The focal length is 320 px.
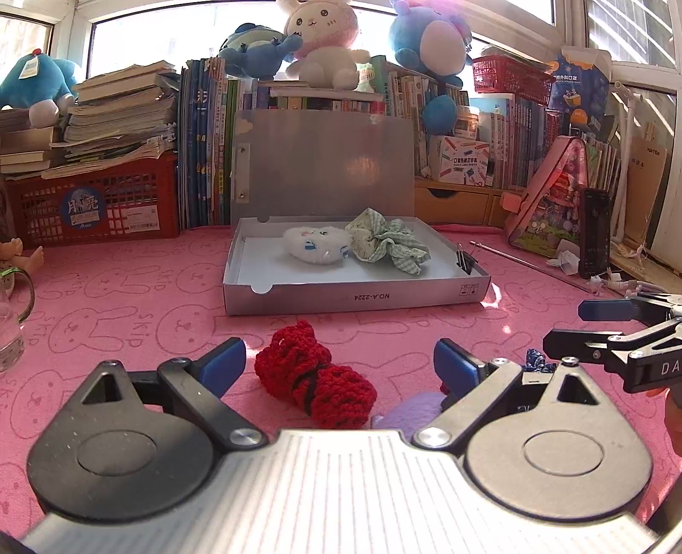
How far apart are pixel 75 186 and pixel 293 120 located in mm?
406

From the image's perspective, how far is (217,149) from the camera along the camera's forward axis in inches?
18.83

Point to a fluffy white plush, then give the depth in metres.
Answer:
(315,247), 0.403 metres

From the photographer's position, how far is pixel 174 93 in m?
0.414

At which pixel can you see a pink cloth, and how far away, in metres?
(127, 298), 0.307 metres

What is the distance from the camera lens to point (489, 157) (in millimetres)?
617

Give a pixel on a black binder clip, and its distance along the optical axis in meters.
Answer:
(465, 261), 0.397 meters

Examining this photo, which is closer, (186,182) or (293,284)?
(293,284)

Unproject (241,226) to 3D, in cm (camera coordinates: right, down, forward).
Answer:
(-15.6, -6.6, 48.3)

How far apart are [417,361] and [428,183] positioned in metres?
0.425

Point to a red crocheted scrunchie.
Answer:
(313,381)

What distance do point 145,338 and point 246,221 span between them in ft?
0.895

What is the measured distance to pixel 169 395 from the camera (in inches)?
3.12

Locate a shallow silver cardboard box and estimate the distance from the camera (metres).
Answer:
[353, 295], 0.319 metres

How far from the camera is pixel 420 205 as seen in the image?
60.2cm

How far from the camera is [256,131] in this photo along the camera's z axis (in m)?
0.483

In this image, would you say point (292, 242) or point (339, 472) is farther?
point (292, 242)

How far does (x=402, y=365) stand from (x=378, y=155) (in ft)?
1.291

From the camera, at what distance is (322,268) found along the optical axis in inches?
16.30

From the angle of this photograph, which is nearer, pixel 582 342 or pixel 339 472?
pixel 339 472

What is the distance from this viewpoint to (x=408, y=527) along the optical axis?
0.036 meters

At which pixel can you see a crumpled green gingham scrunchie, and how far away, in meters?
[385,245], 0.420 meters

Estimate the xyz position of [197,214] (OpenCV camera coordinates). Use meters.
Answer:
(-0.247, -0.093, 0.509)
